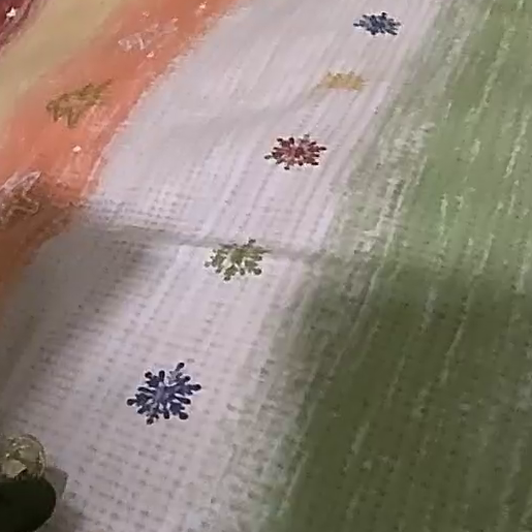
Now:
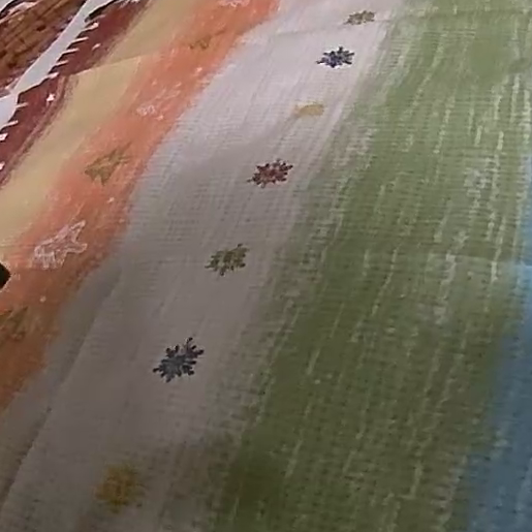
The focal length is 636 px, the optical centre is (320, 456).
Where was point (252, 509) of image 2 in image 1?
out of view
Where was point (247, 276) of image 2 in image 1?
[264, 288]
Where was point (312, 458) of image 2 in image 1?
out of view
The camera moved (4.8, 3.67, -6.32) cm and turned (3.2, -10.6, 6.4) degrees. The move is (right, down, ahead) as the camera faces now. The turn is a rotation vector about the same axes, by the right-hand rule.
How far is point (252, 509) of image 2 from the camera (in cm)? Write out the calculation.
Match in image 1: out of view, so can't triangulate
Estimated depth ≈ 22.5 cm
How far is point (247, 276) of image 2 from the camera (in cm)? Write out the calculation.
Match in image 1: (264, 288)
Lens distortion: too large to triangulate
Estimated depth ≈ 27.7 cm
